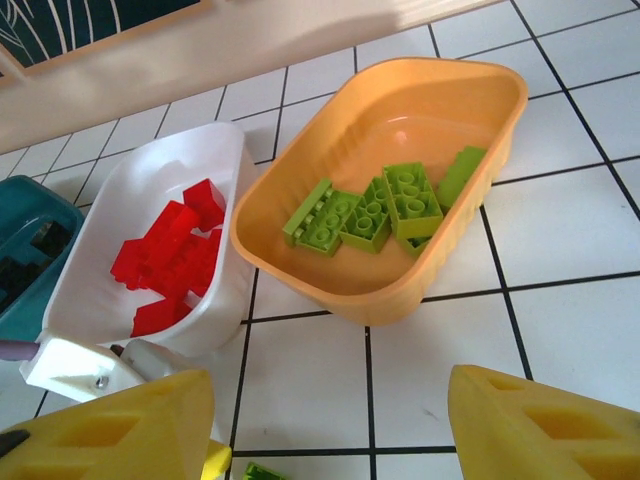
Input: From where the camera stands, is the spot at pixel (x=229, y=88) or the spot at pixel (x=285, y=402) closer?
Output: spot at pixel (x=285, y=402)
Input: In the actual world, the spot at pixel (x=485, y=186) is how far from the spot at pixel (x=537, y=126) in millimetres? Just the number.
Output: 110
Input: Need depth of the spot at pixel (x=485, y=186) from the camera. Report lengths in millimetres. Just the number.
Output: 298
Input: Kindly provide the distance between the spot at pixel (x=285, y=402) and the spot at pixel (x=122, y=369). Report lengths in millimetres. Just the number.
Output: 144
Input: Is the separation between the spot at pixel (x=577, y=183) and the camera under 600 mm?
Output: Yes.
Input: Which sits further from the lens, the spot at pixel (x=537, y=126) or the spot at pixel (x=122, y=369)?
Output: spot at pixel (x=537, y=126)
Input: Could you estimate how far the spot at pixel (x=567, y=347) is from the camera in millimetres? Just the number.
Output: 243
